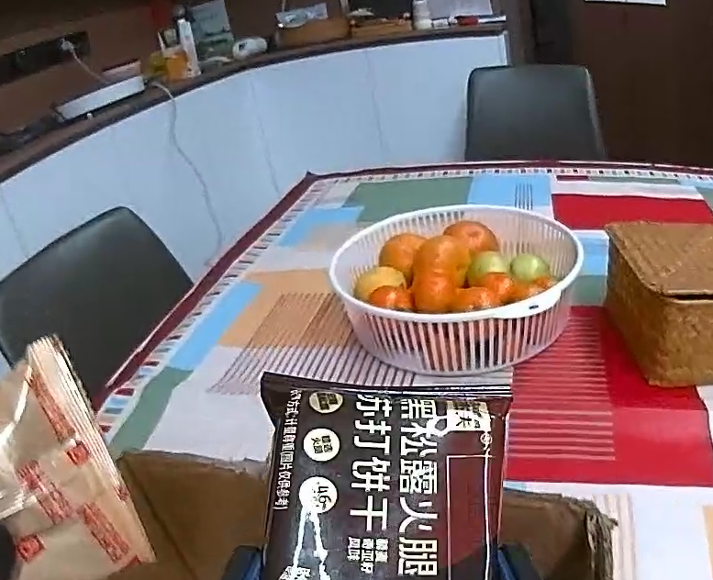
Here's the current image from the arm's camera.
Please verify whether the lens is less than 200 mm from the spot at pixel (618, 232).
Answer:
No.
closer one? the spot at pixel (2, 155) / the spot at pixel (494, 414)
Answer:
spot at pixel (494, 414)
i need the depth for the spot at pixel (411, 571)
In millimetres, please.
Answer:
101
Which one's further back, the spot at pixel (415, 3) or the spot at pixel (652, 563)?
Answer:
spot at pixel (415, 3)
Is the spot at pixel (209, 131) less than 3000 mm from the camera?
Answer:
Yes.
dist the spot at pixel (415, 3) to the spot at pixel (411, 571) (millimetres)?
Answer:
2120
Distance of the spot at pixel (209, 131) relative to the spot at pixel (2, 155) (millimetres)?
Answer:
668
